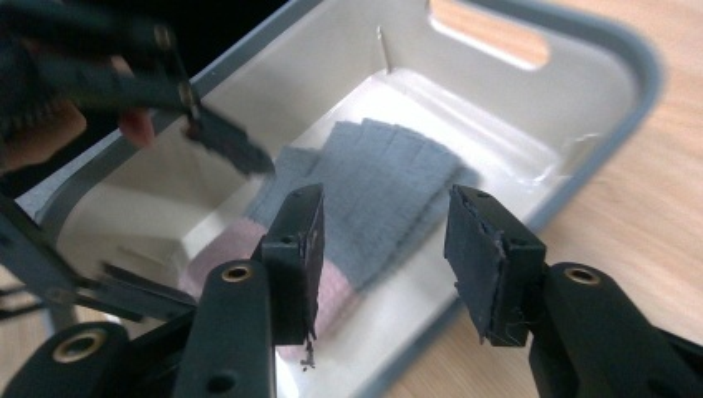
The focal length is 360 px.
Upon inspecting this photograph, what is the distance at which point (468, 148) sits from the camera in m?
0.24

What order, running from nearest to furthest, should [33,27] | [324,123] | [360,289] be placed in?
[33,27] → [360,289] → [324,123]

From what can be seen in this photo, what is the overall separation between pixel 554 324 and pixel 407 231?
0.445ft

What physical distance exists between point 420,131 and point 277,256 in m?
0.20

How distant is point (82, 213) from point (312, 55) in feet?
0.57

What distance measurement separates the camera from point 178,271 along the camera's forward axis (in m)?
0.25

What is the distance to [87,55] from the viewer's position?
0.12 meters

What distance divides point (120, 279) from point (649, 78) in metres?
0.21

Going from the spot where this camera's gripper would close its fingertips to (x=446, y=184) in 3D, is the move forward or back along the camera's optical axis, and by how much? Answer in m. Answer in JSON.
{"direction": "forward", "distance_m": 0.096}

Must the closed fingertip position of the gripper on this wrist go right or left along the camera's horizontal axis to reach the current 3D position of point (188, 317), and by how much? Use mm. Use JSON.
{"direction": "left", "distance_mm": 40}

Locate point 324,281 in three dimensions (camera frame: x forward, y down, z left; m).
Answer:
(0.184, 0.042, 0.014)

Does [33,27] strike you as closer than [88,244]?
Yes

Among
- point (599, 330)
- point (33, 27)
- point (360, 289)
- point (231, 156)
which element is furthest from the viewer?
point (360, 289)

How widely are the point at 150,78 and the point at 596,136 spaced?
0.660 ft

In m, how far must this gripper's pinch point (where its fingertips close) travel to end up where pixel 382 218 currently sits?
0.09

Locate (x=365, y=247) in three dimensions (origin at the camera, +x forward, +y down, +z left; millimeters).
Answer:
(195, 27, -8)

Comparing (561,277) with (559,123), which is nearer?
(561,277)

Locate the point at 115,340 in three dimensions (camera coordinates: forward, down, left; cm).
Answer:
(5.5, 2.2, 3.6)

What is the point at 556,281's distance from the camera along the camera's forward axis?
0.217ft

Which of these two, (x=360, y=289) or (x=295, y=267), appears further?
(x=360, y=289)

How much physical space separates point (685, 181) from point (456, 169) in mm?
124

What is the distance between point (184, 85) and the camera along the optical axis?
14.3 cm

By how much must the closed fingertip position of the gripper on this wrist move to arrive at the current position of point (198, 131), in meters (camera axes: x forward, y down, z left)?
(0.035, -0.034, 0.071)

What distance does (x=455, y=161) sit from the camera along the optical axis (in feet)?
0.69

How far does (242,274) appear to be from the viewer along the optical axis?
0.07 m

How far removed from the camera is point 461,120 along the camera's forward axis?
0.25 meters

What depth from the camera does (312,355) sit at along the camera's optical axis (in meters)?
0.20
